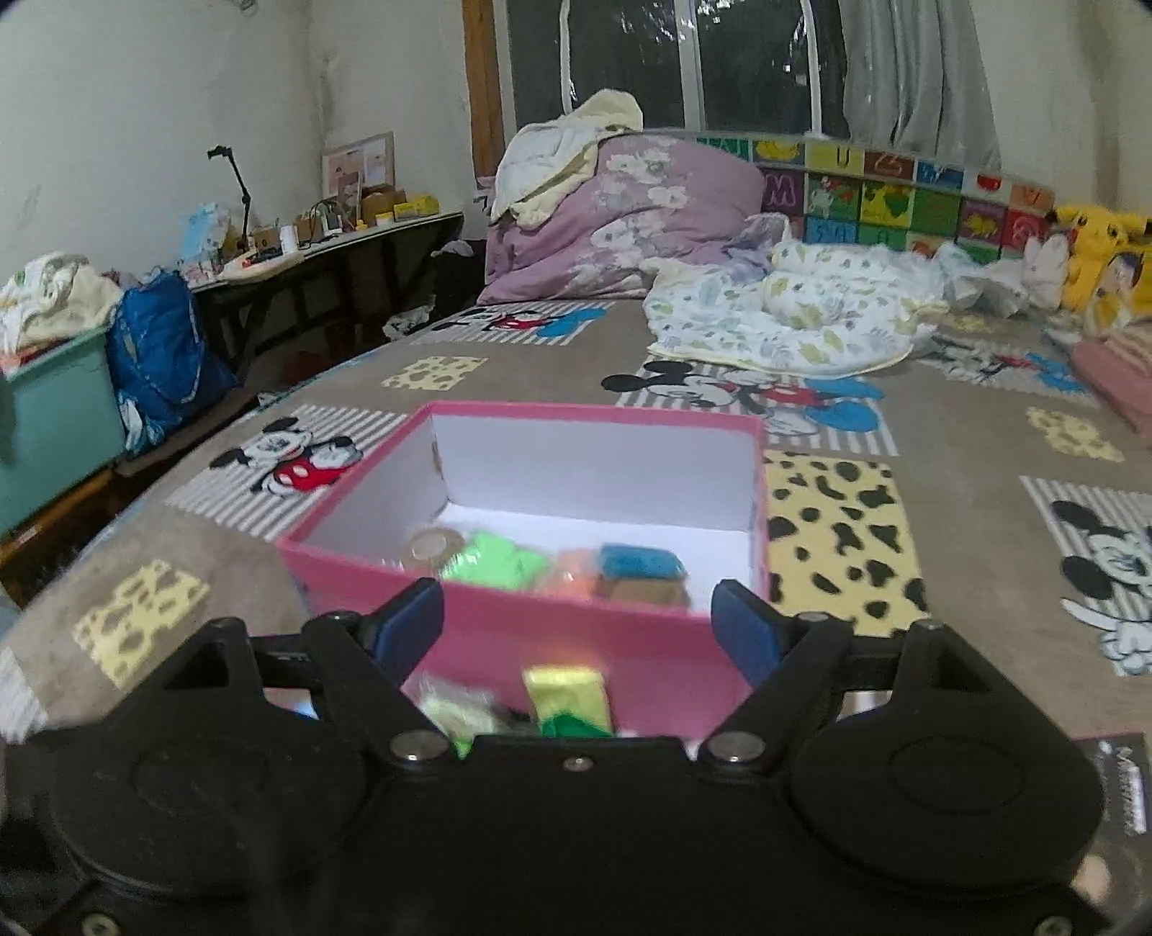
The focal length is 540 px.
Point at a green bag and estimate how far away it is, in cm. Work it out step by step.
Position in the image: (494, 565)
Endpoints: (457, 553), (545, 573)
Size in pixels = sqrt((545 - 457)**2 + (573 - 553)**2) = 90 px
Real size ~ 6.4 cm
Depth = focal length * real size / size in pixels = 540 * 6.4 / 90 = 38.4 cm
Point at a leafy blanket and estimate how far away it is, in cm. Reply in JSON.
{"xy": [793, 316], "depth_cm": 82.4}
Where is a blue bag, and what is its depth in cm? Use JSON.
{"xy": [162, 353], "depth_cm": 95.1}
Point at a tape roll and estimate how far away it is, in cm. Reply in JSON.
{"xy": [431, 546], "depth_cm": 39.9}
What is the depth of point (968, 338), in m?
0.877
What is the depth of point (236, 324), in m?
1.443
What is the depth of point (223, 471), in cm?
60.0
